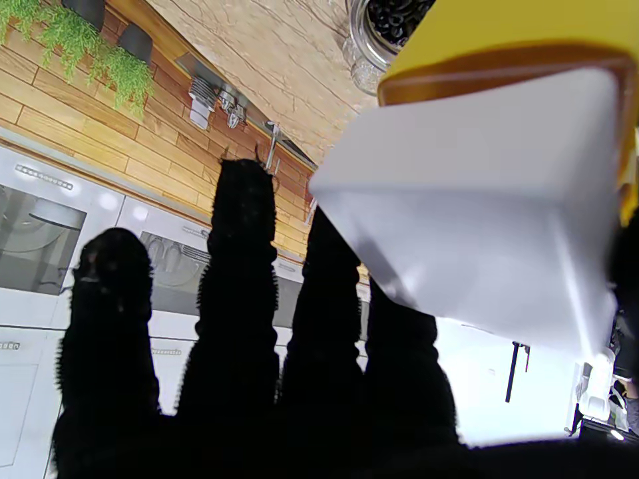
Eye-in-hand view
In the real scene, the spot at (269, 62) and the spot at (96, 230) are separated by 14 inches, point to point.
The distance from the camera to the spot at (141, 224) is 22 inches.
The straight-line distance between the spot at (86, 134) and the spot at (141, 224) is 6 inches.
In this image, the depth of the spot at (96, 230) is roughly 20 inches.
Of the two, the spot at (298, 259) and the spot at (245, 125), the farther is the spot at (298, 259).
In this image, the depth of the spot at (269, 62) is roughly 20 inches.
The distance between the camera and the spot at (325, 70) comes out to 19 inches.
From the viewpoint of this photo, the spot at (86, 134) is 19 inches away.
